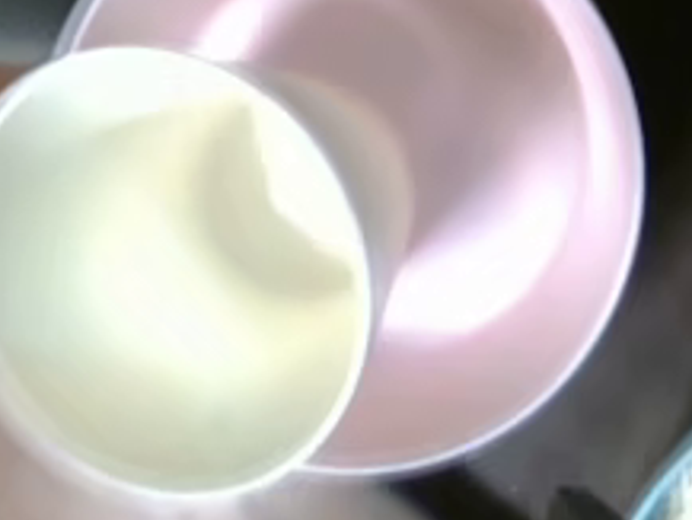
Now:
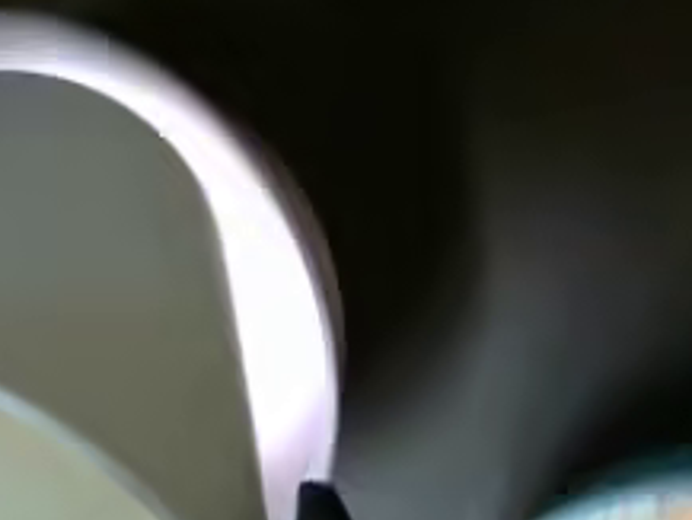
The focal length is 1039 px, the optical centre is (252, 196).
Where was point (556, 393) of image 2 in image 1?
out of view
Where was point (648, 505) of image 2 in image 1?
out of view
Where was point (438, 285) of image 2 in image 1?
[671, 163]
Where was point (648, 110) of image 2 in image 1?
out of view
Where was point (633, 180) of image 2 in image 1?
out of view
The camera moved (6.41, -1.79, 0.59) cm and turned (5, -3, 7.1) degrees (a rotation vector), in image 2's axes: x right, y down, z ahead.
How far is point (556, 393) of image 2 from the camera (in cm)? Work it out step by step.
In image 1: out of view, so can't triangulate
Estimated depth ≈ 20.8 cm
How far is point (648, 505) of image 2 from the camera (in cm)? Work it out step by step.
In image 1: out of view, so can't triangulate
Estimated depth ≈ 18.9 cm
